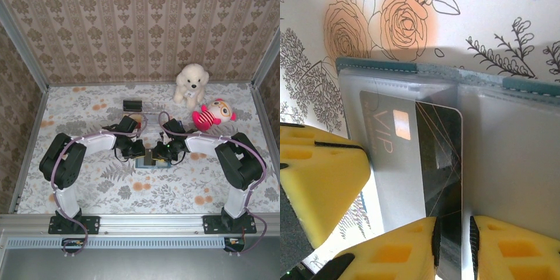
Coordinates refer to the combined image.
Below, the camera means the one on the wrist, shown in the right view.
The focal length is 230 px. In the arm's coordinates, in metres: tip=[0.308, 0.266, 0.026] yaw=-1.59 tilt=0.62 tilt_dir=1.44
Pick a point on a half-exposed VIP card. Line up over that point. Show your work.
Half-exposed VIP card: at (440, 152)
Spot straight below the gripper: (455, 226)
Error right in the picture ≈ -0.006 m
Error up in the picture ≈ 0.033 m
Picture right, in the arm's axes = (cos(yaw), sin(yaw)) = (cos(-1.59), sin(-1.59)) = (-0.019, -1.000)
Picture up, in the arm's axes = (-sin(yaw), cos(yaw)) = (1.000, -0.019)
Move = error right * picture right + error up * picture up = -0.006 * (-0.019, -1.000) + 0.033 * (1.000, -0.019) = (0.033, 0.005) m
New position = tip + move = (0.308, 0.266) + (0.033, 0.005) = (0.341, 0.271) m
Distance to move = sqrt(0.033^2 + 0.005^2) = 0.033 m
Lined up already (within 0.02 m)? 0.033 >= 0.02, so no
